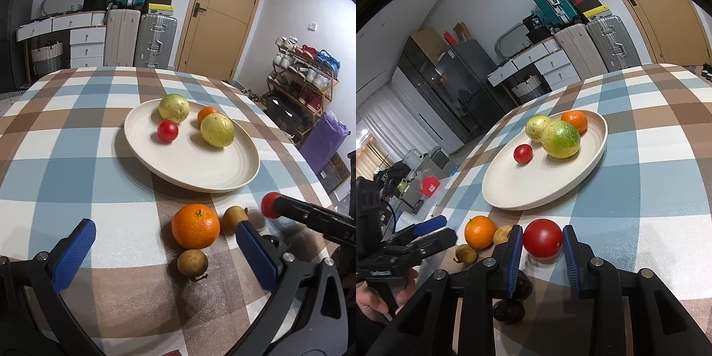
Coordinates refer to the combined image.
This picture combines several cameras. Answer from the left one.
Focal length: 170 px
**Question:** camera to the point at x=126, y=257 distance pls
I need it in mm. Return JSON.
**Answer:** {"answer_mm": 130}

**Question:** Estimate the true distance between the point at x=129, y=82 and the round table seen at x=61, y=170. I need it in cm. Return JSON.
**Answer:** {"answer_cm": 31.2}

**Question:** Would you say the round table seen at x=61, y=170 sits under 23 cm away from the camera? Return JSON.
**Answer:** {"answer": true}

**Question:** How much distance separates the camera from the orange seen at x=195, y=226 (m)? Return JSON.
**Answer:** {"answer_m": 0.131}

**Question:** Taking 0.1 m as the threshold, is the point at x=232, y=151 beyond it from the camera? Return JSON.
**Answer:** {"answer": true}

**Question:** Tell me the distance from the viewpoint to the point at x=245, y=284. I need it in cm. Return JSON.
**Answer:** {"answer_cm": 13.5}

